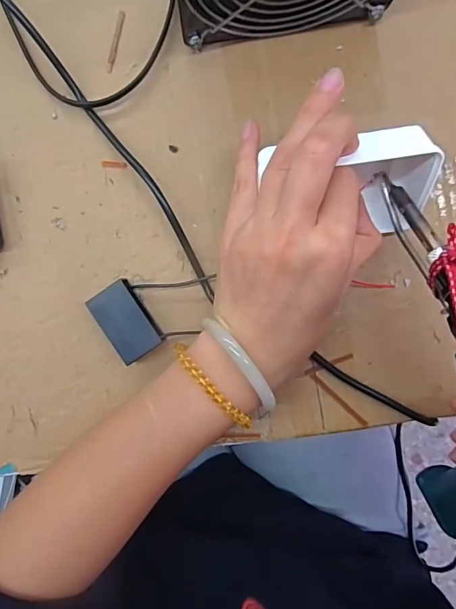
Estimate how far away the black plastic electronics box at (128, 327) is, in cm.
27.7
